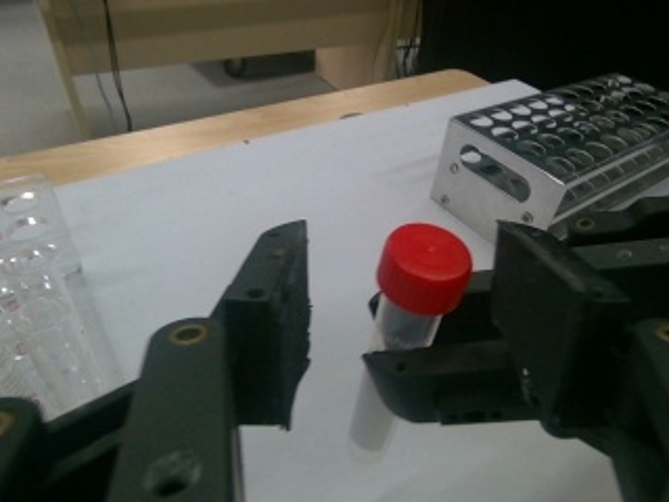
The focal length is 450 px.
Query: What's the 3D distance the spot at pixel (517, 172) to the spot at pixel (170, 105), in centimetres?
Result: ~190.2 centimetres
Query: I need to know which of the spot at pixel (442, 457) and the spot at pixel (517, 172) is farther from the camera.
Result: The spot at pixel (517, 172) is the farther one.
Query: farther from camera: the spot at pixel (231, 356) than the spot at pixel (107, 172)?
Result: Nope.
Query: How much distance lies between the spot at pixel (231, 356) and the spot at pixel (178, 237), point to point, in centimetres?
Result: Roughly 26.5 centimetres in a straight line.
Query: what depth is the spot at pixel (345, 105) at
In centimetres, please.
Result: Its depth is about 55.5 centimetres.
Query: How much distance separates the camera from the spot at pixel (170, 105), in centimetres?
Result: The depth is 192.9 centimetres.
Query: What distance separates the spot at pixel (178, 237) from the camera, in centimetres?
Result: It's 32.4 centimetres away.
